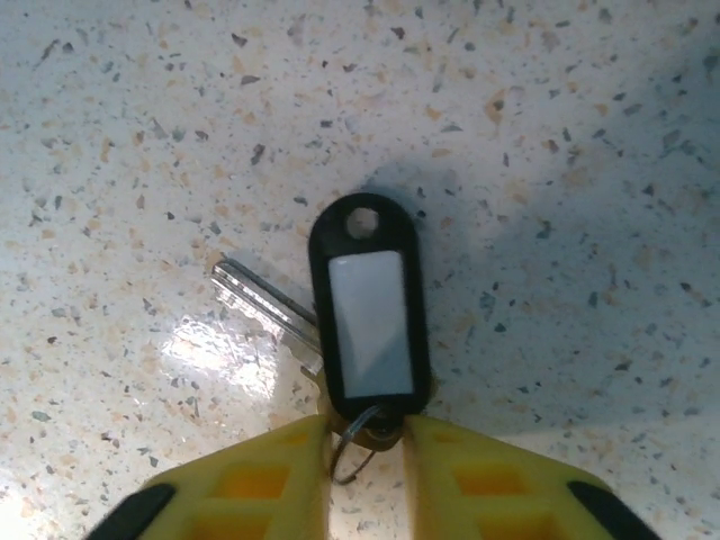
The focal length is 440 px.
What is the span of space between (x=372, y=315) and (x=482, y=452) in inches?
1.24

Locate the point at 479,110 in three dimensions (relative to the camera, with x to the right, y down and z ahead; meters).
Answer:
(0.022, -0.031, 0.083)

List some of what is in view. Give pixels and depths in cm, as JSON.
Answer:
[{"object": "table", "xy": [564, 135], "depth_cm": 8.2}, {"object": "tagged key", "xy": [366, 315], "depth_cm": 8.8}]

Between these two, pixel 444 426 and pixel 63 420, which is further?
pixel 63 420

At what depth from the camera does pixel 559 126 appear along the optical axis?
0.270 ft

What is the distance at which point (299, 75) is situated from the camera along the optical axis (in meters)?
0.085

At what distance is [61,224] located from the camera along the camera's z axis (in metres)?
0.095

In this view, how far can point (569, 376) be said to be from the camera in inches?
3.55

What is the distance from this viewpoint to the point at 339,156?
0.286 feet

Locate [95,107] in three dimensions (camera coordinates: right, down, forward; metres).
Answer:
(-0.055, -0.035, 0.090)

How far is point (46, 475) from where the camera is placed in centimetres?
10.7

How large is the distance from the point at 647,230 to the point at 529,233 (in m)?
0.022

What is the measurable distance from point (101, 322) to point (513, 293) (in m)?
0.090

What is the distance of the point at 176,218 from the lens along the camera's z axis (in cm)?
9.3

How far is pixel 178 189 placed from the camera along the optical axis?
3.60 inches

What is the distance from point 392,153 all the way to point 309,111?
0.71 inches
